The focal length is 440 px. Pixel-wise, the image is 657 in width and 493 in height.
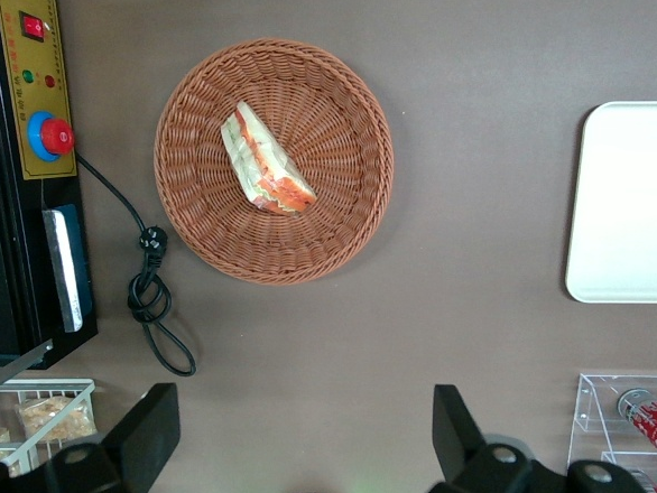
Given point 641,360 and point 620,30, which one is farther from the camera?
point 641,360

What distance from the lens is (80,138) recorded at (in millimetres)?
592

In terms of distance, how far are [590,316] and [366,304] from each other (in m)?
0.318

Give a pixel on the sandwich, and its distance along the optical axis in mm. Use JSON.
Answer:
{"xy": [266, 163], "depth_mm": 467}

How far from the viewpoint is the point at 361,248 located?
0.540m

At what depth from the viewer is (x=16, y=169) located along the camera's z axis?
480 millimetres

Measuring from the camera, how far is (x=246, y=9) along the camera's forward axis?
547mm

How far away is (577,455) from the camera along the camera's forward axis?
646 millimetres

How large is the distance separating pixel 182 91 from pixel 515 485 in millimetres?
531

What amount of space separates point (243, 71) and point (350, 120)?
0.141 meters

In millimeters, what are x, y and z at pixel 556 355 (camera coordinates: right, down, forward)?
(331, 158, 615)

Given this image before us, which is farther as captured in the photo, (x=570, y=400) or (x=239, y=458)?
(x=239, y=458)

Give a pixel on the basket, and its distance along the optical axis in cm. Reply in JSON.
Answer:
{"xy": [339, 202], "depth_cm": 57.2}

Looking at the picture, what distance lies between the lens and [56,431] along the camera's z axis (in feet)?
2.074

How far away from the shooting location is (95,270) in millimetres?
630

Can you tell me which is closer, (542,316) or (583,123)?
(583,123)

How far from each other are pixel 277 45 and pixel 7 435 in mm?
705

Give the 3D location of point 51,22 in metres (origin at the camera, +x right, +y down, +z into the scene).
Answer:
(-0.334, -0.270, 0.537)

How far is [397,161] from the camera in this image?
0.573m
